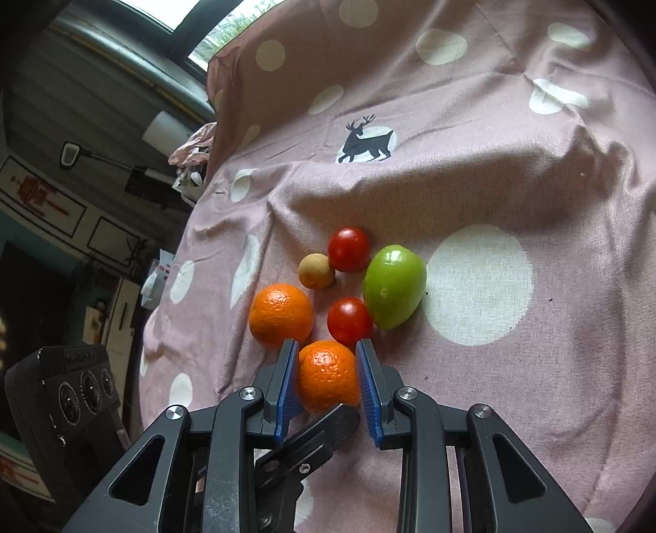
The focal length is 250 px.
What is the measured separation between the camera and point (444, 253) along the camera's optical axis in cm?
14.4

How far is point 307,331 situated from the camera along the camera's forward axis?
0.534 ft

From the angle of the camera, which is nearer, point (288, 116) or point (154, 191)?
point (288, 116)

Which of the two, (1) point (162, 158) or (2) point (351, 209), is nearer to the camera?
(2) point (351, 209)

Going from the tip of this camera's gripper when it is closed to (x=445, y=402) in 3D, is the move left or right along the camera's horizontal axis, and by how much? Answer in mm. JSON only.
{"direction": "right", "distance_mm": 60}

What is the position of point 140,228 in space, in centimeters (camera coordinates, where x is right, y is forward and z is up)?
(-167.7, 179.0, 47.5)

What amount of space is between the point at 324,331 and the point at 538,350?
0.449 feet

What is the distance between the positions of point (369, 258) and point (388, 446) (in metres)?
0.127

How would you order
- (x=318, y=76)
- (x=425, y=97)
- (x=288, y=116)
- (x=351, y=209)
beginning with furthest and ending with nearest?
(x=288, y=116)
(x=318, y=76)
(x=425, y=97)
(x=351, y=209)

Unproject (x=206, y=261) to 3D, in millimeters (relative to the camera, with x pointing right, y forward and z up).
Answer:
(-169, 324, 27)

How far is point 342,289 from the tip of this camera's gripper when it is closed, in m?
0.060

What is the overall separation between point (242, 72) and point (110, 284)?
2.050 m

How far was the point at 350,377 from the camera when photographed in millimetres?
121

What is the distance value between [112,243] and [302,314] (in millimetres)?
2439

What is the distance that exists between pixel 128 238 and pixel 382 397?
2.525 meters

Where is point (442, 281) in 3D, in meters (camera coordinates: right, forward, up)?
(0.068, 0.139, 0.000)

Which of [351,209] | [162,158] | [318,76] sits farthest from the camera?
[162,158]

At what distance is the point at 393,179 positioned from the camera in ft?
0.492

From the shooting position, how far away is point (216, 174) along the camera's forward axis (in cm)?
45.6

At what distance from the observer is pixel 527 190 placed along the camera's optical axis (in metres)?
0.103

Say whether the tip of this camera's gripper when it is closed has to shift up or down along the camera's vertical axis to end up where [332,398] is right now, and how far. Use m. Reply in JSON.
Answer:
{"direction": "down", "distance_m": 0.022}

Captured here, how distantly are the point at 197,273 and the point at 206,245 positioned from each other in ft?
0.147

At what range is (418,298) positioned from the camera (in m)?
0.130

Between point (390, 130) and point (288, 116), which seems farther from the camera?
point (288, 116)

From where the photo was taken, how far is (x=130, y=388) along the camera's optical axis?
1462 millimetres

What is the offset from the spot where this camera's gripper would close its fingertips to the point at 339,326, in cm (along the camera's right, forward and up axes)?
(0.6, 1.4, 1.1)

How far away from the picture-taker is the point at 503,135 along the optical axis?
0.115 m
